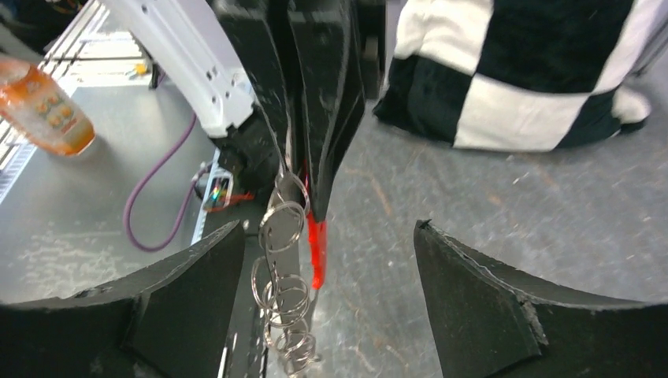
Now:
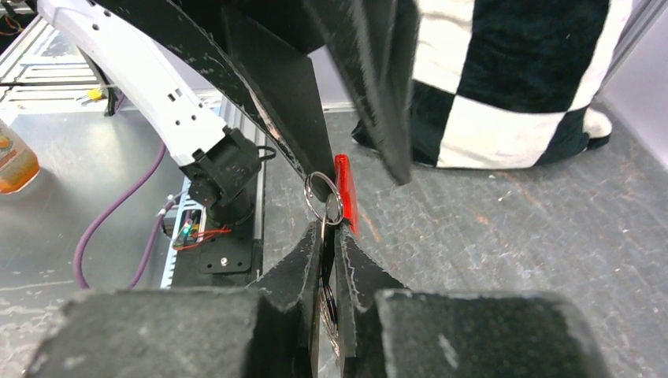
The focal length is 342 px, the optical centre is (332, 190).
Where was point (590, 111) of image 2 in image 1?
[624, 94]
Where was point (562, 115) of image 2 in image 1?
[585, 97]
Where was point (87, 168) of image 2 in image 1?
[133, 136]
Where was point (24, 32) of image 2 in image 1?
[82, 11]
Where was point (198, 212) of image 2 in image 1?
[226, 180]
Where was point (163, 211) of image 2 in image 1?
[196, 177]
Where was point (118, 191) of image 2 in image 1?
[159, 158]
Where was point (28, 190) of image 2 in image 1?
[86, 153]
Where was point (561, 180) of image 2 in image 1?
[584, 164]
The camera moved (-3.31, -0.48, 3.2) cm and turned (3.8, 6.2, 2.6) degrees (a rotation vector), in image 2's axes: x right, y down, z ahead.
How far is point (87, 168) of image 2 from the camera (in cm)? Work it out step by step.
Match in image 1: (133, 136)
Lens distortion: small
With the camera's turn undone = (133, 136) rotated by (-3.8, -6.2, -2.6) degrees = (80, 166)
Disparity in x = 80 - 87 = -7 px, too small to triangulate
Estimated depth ≈ 55.9 cm
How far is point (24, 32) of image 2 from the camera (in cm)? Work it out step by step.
Match in image 1: (82, 11)
Lens distortion: small
With the camera's turn undone = (82, 11) rotated by (-3.8, -6.2, -2.6) degrees = (22, 37)
Disparity in y = 37 - 32 = 5 px, too small to triangulate
Estimated depth ≈ 80.3 cm
